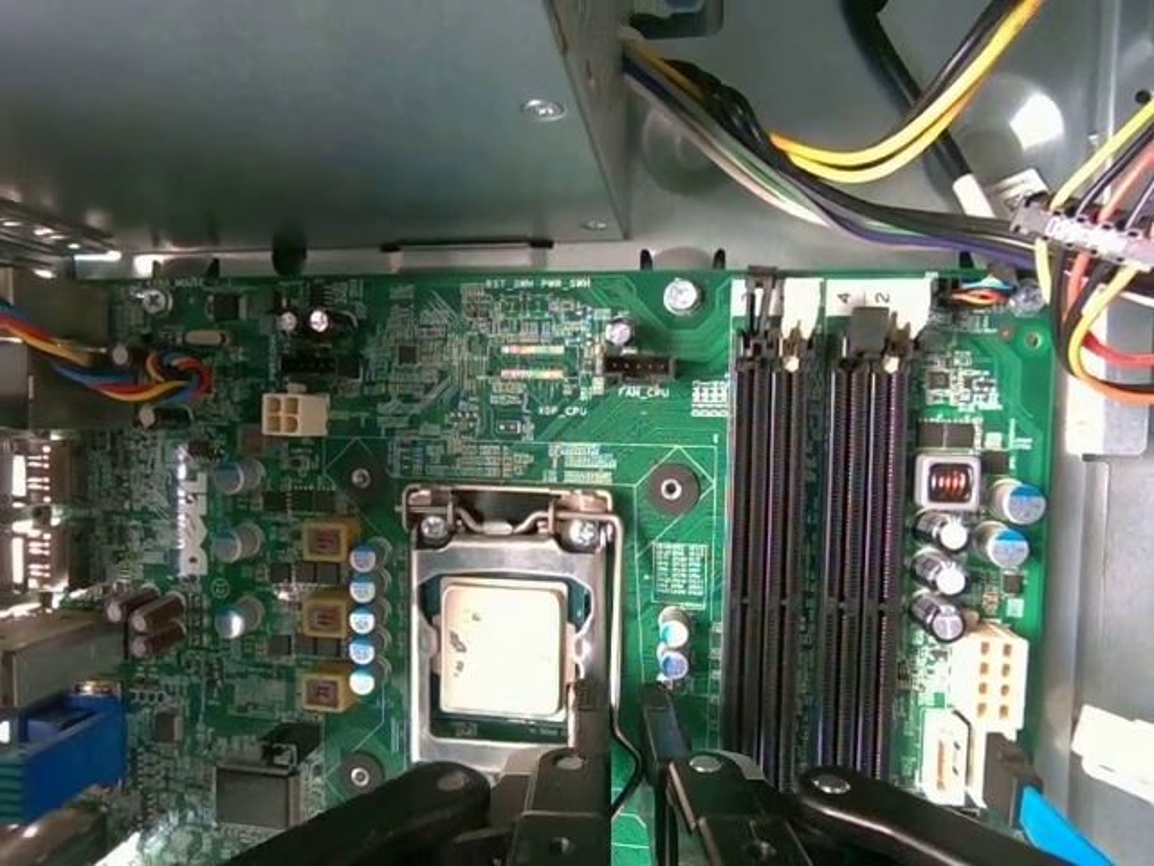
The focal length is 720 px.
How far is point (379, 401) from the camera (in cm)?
17.7
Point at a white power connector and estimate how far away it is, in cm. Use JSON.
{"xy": [990, 677], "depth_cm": 14.7}
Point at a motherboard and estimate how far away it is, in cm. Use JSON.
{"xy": [489, 379], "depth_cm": 17.3}
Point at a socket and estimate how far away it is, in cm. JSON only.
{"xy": [509, 616], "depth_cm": 16.8}
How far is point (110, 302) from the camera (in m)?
0.187
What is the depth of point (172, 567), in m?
0.188
